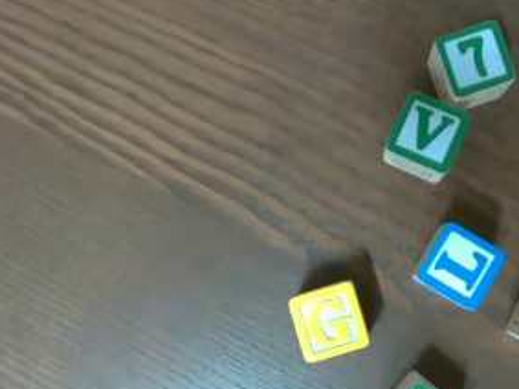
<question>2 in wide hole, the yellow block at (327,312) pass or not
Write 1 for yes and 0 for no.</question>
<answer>1</answer>
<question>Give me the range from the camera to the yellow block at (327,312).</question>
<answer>approximately 10.5 in</answer>
